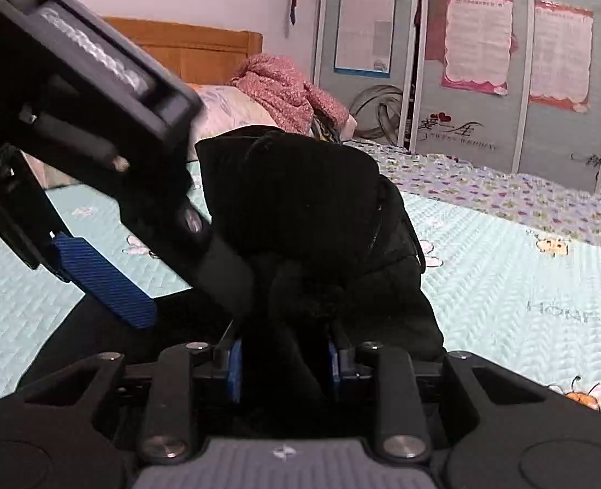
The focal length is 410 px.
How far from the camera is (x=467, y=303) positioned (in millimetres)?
477

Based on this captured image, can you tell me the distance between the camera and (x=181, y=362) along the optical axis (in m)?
0.08

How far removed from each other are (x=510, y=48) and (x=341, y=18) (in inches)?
45.53

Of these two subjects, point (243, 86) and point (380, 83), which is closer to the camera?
point (243, 86)

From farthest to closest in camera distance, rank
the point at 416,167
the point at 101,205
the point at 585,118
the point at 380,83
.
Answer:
the point at 380,83 → the point at 585,118 → the point at 416,167 → the point at 101,205

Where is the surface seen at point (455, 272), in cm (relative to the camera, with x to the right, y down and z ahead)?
(22.6, 4.1, 56.5)

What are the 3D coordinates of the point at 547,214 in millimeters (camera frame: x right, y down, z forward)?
(644, -74, 923)

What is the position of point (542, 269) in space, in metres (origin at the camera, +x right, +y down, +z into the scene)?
(0.399, 0.044, 0.589)

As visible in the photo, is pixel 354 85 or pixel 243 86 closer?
pixel 243 86

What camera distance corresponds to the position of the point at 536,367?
1.158ft

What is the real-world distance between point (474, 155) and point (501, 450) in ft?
8.16

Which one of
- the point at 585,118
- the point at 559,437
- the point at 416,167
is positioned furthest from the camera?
the point at 585,118

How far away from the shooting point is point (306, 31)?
2508 mm

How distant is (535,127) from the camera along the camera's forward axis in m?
2.00

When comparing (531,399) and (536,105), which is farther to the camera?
(536,105)

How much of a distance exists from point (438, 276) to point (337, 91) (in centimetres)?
237.8

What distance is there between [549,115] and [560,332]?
6.763 ft

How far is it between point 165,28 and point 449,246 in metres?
1.48

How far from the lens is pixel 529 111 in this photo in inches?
78.76

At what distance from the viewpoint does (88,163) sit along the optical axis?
10.2 cm

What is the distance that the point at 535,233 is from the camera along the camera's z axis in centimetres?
76.6

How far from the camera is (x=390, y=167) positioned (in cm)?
130.5

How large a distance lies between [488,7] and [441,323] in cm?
231.6
